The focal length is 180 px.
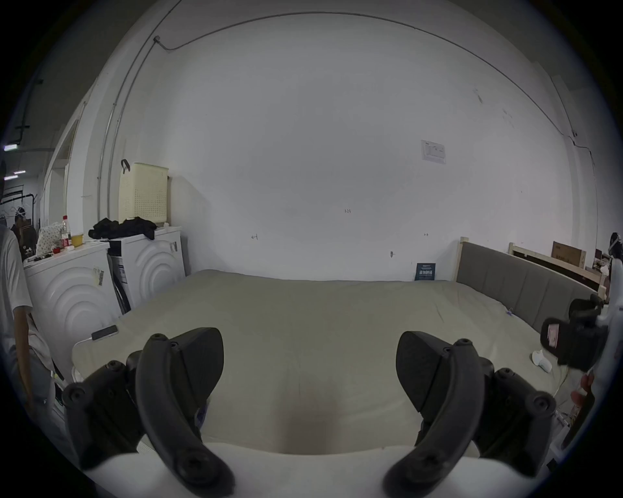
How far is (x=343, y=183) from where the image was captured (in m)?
1.163

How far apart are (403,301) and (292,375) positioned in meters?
0.717

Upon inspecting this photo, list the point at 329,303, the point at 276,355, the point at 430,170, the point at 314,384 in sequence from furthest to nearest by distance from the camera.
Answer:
the point at 430,170 → the point at 329,303 → the point at 276,355 → the point at 314,384

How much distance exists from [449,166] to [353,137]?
79.0 centimetres

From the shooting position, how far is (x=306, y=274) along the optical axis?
129.2cm

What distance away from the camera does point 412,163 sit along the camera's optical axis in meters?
1.099

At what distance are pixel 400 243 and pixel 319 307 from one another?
775 mm

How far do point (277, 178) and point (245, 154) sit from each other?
0.310 meters

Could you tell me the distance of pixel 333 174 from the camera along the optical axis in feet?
3.782

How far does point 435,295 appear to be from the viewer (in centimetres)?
93.2

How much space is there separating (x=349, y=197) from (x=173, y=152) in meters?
1.546

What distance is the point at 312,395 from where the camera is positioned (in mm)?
378

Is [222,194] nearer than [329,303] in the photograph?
No

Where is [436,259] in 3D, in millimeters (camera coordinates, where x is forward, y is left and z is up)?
(1223, -972, -79)

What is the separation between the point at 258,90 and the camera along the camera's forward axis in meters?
1.031

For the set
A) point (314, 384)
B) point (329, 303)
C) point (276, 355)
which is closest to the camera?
point (314, 384)

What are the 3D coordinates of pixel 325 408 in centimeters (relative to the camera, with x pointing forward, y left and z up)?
(33.6, -3.4, -38.4)

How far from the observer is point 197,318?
660 millimetres

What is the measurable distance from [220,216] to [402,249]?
1356 mm

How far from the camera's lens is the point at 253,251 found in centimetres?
128.7

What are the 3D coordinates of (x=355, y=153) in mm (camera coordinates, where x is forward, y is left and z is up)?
(1115, -293, 649)

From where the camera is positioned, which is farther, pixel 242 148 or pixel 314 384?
pixel 242 148
